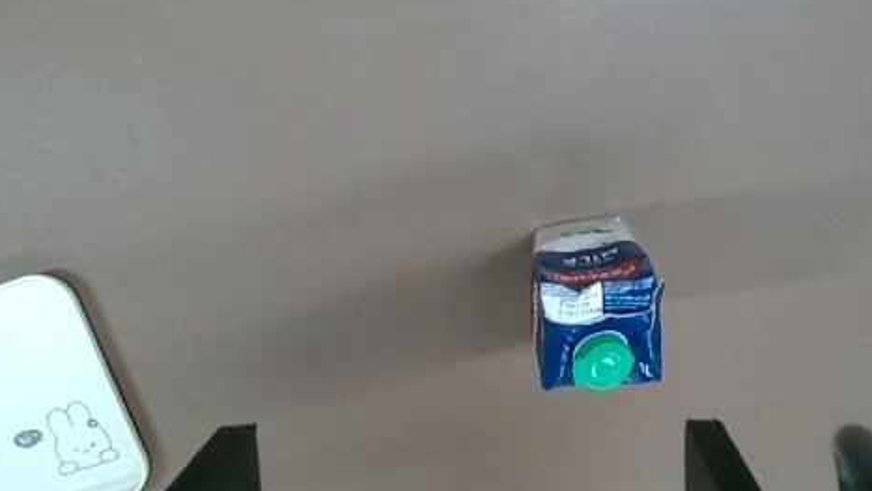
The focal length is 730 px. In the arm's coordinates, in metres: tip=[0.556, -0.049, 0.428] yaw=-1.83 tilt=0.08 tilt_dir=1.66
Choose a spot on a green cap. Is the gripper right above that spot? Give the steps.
Green cap: pixel (604, 363)
Where the gripper would land: (540, 168)
Gap right in the image ~ 0.042 m
Gap up in the image ~ -0.081 m
Image right, in the arm's axes = (cos(yaw), sin(yaw)) = (cos(-1.83), sin(-1.83)) = (-0.256, -0.967)
Image up, in the arm's axes = (-sin(yaw), cos(yaw)) = (0.967, -0.256)
Move = gap right * image right + gap up * image up = 0.042 * (-0.256, -0.967) + (-0.081) * (0.967, -0.256) = (-0.089, -0.020) m
New position = tip + move = (0.556, -0.049) + (-0.089, -0.020) = (0.467, -0.069) m
Length of the move = sqrt((-0.089)**2 + (-0.020)**2) = 0.091 m
Lined up (within 0.02 m)? 0.091 >= 0.02, so no
